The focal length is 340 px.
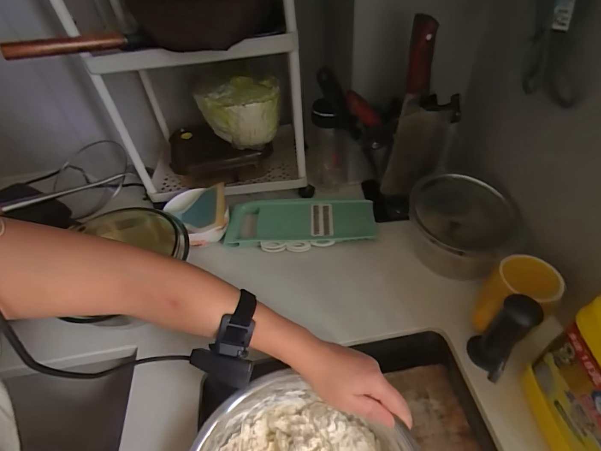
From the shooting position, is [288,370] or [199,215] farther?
[199,215]

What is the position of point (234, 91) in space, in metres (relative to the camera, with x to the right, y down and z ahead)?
(-0.108, -0.220, 0.561)

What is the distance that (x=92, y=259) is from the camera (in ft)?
0.980

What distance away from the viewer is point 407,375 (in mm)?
489

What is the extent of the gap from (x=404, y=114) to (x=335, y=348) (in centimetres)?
34.5

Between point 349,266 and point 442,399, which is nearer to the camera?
point 442,399

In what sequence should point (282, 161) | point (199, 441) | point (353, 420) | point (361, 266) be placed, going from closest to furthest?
1. point (199, 441)
2. point (353, 420)
3. point (361, 266)
4. point (282, 161)

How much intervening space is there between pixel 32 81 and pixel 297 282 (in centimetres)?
64.8

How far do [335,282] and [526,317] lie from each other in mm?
293

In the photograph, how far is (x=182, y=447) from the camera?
0.424 m

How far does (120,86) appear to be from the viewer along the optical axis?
0.638 meters

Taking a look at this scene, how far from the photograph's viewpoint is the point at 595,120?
0.419m

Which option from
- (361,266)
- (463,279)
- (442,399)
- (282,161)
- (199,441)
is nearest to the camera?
(199,441)

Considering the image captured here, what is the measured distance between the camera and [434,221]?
563 millimetres

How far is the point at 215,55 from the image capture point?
439 mm

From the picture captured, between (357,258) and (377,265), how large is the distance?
0.114ft

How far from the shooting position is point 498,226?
522mm

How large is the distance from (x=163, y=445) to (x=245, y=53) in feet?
1.714

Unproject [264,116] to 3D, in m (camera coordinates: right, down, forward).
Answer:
(-0.059, -0.183, 0.570)

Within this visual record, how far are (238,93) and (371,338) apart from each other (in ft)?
1.417

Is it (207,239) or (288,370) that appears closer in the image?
(288,370)

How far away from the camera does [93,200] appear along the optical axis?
29.39 inches

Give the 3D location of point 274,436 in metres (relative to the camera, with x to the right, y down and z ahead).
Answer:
(-0.031, 0.255, 0.412)
